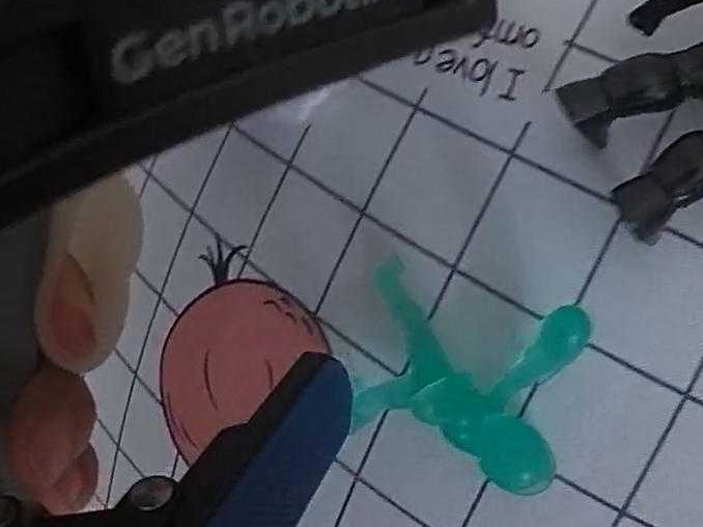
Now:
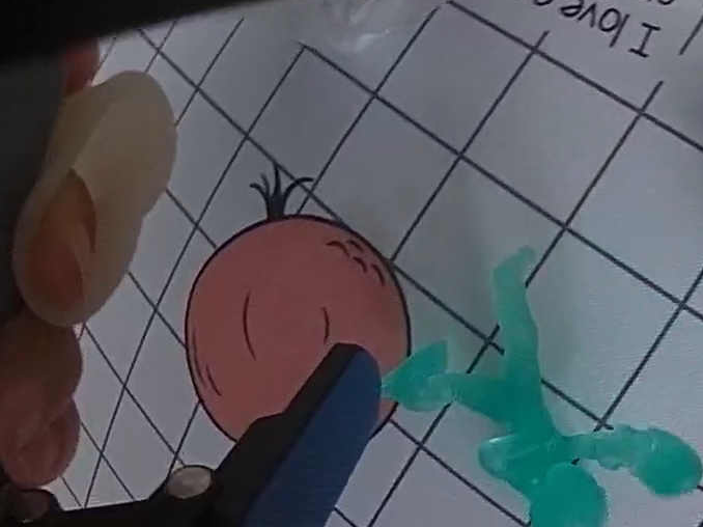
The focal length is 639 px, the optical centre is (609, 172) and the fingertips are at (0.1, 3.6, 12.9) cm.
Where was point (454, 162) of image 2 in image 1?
[358, 219]
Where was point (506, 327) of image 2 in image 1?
[415, 364]
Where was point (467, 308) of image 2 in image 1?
[380, 350]
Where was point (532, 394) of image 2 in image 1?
[443, 426]
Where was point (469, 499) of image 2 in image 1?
[403, 522]
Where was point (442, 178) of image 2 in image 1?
[349, 235]
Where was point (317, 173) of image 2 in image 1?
[250, 241]
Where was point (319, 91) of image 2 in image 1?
[245, 167]
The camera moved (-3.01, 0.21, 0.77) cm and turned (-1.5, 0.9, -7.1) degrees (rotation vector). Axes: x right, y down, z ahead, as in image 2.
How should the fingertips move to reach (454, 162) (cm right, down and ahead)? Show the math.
Match in image 1: (358, 219)
Lens distortion: too large to triangulate
Depth by eye ≈ 14.0 cm
Right of the camera = (x - centre x) * depth / focal length = (454 - 609) * 14.0 / 639 = -3.4 cm
Down from the camera = (y - centre y) * depth / focal length = (162 - 172) * 14.0 / 639 = -0.2 cm
From the fingertips = (right, down, depth) - fingertips = (-3.4, -0.2, 14.0) - (0.1, 3.6, 12.9) = (-3.5, -3.8, 1.1) cm
Between the fingers? no
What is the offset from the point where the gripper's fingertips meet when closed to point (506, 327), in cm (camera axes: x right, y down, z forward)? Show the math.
Match in image 1: (415, 364)
Lens distortion: too large to triangulate
Depth by eye ≈ 13.0 cm
Right of the camera = (x - centre x) * depth / focal length = (506 - 609) * 13.0 / 639 = -2.1 cm
Down from the camera = (y - centre y) * depth / focal length = (327 - 172) * 13.0 / 639 = 3.2 cm
From the fingertips = (right, down, depth) - fingertips = (-2.1, 3.2, 13.0) - (0.1, 3.6, 12.9) = (-2.2, -0.4, 0.1) cm
Between the fingers? maybe
